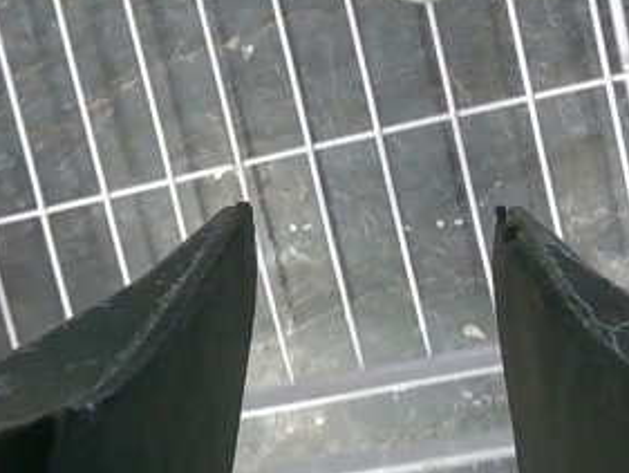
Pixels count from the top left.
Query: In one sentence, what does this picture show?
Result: It shows my two dark gripper fingers, open and empty, over a white wire rack with a dark, marked surface beneath it.
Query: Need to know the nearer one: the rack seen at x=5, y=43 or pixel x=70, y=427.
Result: pixel x=70, y=427
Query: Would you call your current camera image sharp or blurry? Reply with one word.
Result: Blurry
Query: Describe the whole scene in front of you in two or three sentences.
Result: A rack of thin white wires fills most of the view, with long parallel wires crossed by another wire and a thicker bar near the bottom. Beneath it is a dark, grey-green surface with faint streaks and a few small pale specks. My two dark gripper fingers reach in from the lower left and lower right, with nothing held between them.
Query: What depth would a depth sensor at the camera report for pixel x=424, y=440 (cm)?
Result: 37.3
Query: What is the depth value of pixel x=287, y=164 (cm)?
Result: 35.9
